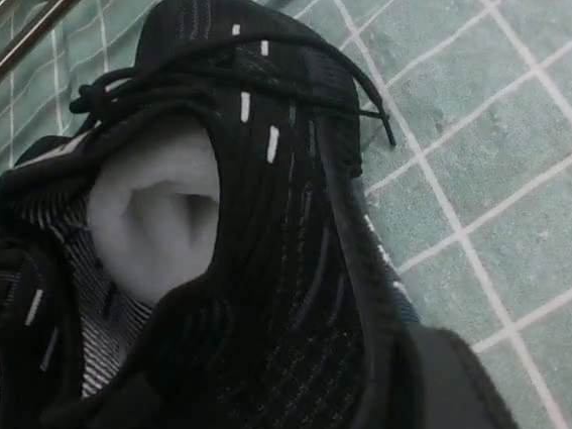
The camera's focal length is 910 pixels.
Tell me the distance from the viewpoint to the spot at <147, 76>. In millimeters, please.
The depth is 303 mm.
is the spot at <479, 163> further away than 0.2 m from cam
yep
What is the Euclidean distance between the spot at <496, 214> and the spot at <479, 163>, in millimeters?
About 22 mm apart.
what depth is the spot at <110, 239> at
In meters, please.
Approximately 0.315 m.
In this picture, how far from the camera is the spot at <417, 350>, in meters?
Roughly 0.106 m from the viewpoint.
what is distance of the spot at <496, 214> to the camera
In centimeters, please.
It's about 30.4 cm away.
